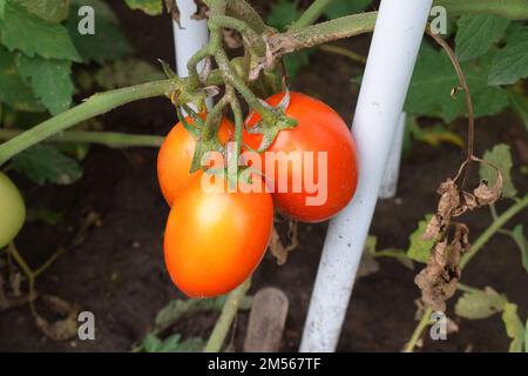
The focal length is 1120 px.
| viewer distance to the green leaf seen at (444, 82) | 652 millimetres |
| viewer distance to the green plant stem seen at (322, 33) | 509 millimetres |
| viewer distance to the ripe tomato cluster seen at (242, 213) | 481 millimetres |
